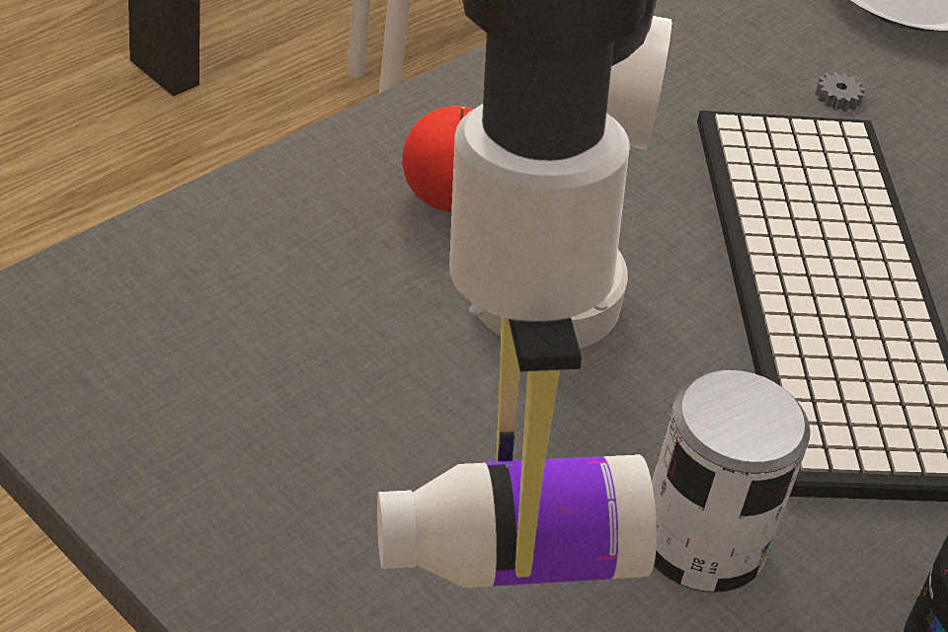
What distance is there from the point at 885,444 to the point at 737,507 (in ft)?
0.575

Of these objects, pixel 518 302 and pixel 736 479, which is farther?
pixel 736 479

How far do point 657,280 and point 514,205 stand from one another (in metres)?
0.611

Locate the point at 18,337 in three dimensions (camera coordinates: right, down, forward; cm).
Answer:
(-27.6, 1.3, 107.3)

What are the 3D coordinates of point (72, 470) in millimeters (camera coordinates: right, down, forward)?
(-227, 88, 1004)

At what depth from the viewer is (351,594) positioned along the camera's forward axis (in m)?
0.964

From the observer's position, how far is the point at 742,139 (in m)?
1.270

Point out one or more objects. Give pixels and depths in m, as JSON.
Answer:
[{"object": "keyboard", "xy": [834, 299], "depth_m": 1.157}, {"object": "gear", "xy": [839, 91], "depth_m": 1.339}]

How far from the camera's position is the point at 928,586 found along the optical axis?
0.944m

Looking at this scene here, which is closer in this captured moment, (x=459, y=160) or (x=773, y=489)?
(x=459, y=160)

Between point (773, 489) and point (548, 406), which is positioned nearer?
point (548, 406)

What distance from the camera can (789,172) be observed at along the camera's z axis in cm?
124.9

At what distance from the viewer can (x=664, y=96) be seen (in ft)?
4.350

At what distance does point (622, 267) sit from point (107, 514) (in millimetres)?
361

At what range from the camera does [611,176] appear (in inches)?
22.76

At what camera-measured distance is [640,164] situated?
4.146 feet

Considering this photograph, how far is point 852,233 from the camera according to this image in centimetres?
120.8

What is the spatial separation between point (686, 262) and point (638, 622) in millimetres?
306
